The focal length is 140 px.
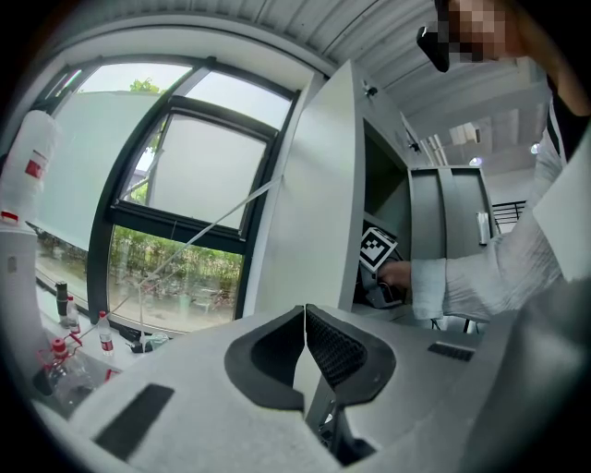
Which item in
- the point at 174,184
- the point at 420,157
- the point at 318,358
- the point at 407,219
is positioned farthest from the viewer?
the point at 174,184

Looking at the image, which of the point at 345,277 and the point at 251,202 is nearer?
the point at 345,277

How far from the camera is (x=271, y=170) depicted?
825 millimetres

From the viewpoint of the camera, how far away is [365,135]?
0.962 feet

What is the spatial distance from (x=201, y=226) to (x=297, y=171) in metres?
0.577

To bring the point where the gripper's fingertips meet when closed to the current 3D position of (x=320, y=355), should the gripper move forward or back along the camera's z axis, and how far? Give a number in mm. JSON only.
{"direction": "back", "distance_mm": 27}

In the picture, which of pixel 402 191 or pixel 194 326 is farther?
pixel 194 326

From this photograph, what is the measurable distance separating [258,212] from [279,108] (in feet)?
3.179

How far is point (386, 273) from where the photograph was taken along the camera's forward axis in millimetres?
250

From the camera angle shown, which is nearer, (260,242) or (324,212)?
(324,212)

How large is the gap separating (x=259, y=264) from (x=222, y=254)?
281 millimetres

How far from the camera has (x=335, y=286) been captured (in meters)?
0.187

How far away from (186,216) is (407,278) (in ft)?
3.049

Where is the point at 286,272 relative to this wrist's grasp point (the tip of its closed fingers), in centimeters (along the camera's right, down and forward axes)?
(-4.1, 3.5, 22.4)

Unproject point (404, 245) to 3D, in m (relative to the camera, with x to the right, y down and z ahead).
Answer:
(0.309, 0.025, 0.361)

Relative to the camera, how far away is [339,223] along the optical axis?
213 millimetres

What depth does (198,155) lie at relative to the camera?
2.272 feet

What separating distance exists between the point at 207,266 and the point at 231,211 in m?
0.451

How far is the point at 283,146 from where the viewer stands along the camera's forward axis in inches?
32.15

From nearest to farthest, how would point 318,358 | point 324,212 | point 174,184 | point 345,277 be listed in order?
point 318,358
point 345,277
point 324,212
point 174,184

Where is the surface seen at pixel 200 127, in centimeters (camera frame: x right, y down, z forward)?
(-67.9, -75.3, 68.9)

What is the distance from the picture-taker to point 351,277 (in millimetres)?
187

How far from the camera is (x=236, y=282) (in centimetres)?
77.9

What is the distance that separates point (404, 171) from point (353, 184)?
0.341 m

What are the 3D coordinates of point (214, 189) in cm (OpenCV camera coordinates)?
(-51.2, -28.3, 74.0)

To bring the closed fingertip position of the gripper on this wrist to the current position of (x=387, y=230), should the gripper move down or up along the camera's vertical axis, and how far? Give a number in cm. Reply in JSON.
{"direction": "up", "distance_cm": 7.1}

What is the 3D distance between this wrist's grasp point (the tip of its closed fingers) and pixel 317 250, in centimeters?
14.3
